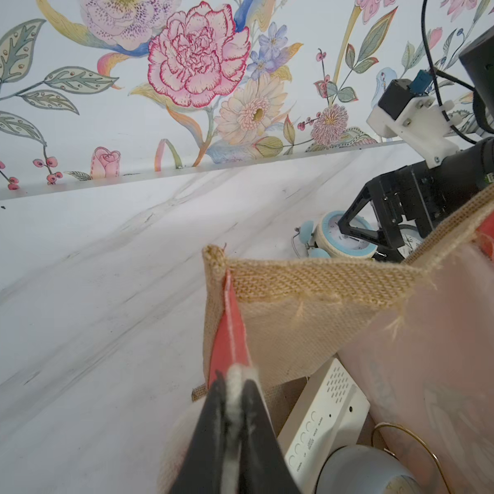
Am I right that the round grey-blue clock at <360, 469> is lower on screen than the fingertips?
yes
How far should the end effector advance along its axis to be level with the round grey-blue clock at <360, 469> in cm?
5.3
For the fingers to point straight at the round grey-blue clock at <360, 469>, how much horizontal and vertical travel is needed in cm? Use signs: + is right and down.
(9.6, 15.4)
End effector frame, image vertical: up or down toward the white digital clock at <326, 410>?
down
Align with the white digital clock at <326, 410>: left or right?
right
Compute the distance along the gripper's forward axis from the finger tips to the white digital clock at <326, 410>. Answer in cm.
9.5
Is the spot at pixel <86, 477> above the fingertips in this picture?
no
